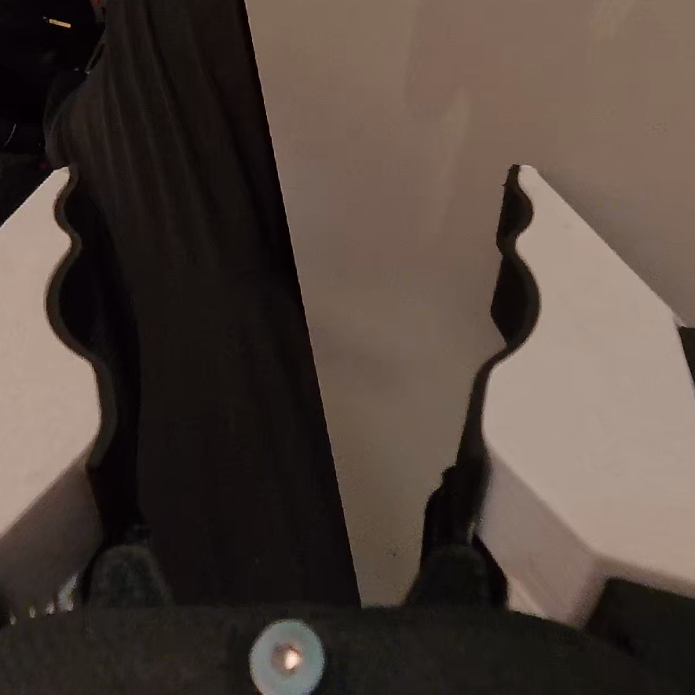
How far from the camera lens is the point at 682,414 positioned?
0.082 metres

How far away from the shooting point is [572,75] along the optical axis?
0.138m

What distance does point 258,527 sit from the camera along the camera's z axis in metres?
0.251

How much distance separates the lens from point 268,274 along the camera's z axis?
0.247 metres

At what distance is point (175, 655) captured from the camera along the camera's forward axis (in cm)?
5.5

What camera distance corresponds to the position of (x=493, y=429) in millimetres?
78

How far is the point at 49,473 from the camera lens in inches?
2.71

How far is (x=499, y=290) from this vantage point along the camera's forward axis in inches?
4.37

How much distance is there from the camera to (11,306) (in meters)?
0.086
